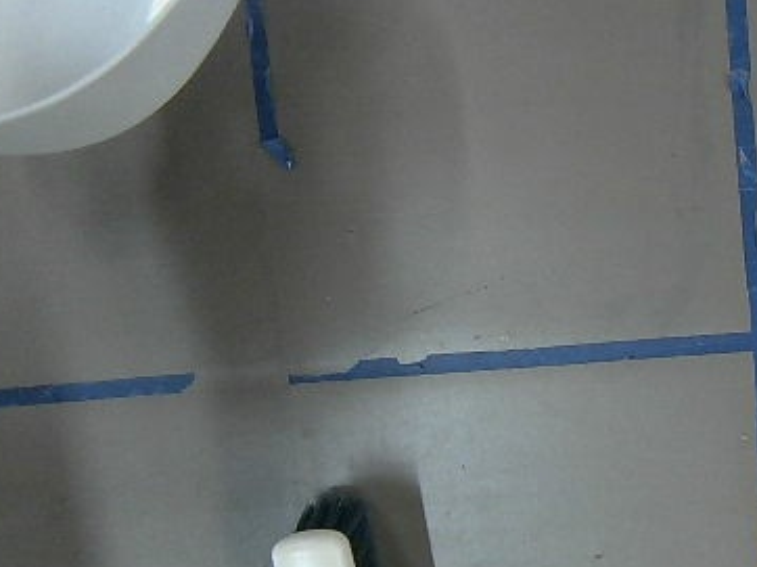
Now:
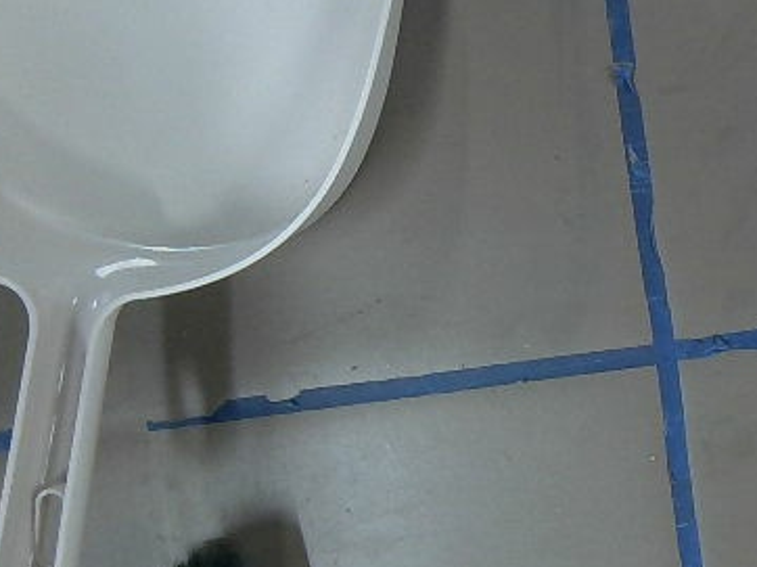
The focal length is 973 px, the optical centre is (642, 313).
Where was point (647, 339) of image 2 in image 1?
[746, 327]
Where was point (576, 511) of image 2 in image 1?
[670, 482]
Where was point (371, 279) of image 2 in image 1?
[496, 257]
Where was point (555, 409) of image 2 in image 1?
[656, 386]
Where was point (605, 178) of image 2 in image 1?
[716, 176]
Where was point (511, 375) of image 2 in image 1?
[618, 352]
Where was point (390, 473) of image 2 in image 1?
[502, 436]
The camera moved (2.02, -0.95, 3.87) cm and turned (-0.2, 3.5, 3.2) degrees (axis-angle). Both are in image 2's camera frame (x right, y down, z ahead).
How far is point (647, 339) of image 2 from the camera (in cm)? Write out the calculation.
Same point in image 1: (746, 327)
Lens distortion: small
Corrected for the turn = (746, 327) rotated by (0.2, -3.5, -3.2) degrees = (687, 319)
Disparity in x = 687 - 647 = 40 px
Pixels from centre = 687 - 642 = 45 px
Depth = (focal length * move right - pixels from centre * move ahead) / disparity = (973 * 2.02 - 45 * 3.87) / 40 = (1965.46 - 174.15) / 40 = 1791.31 / 40 = 44.8 cm
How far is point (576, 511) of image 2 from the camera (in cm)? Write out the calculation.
Same point in image 1: (670, 482)
Lens distortion: small
Corrected for the turn = (670, 482) rotated by (0.2, -3.5, -3.2) degrees = (620, 478)
Disparity in x = 620 - 576 = 44 px
Pixels from centre = 620 - 642 = -22 px
Depth = (focal length * move right - pixels from centre * move ahead) / disparity = (973 * 2.02 - (-22) * 3.87) / 44 = (1965.46 - (-85.14)) / 44 = 2050.6 / 44 = 46.6 cm
